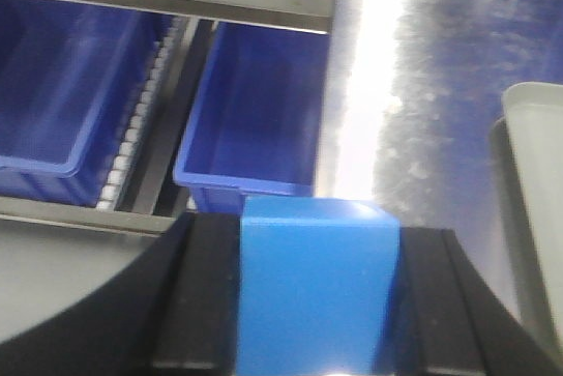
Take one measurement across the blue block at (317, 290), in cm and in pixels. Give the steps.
True size ≈ 3.8 cm
Opposite edges: (315, 375), (321, 199)
Size in the image = sqrt((321 - 315)^2 + (375 - 199)^2) = 176 px
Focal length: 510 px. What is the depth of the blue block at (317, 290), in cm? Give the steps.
Depth = focal length * true size / size in the image = 510 * 3.8 / 176 = 11.0 cm
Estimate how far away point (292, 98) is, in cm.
115.8
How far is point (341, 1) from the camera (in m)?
0.510
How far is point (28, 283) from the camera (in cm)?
103.2
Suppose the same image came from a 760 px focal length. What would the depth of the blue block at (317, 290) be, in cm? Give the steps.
Depth = focal length * true size / size in the image = 760 * 3.8 / 176 = 16.4 cm
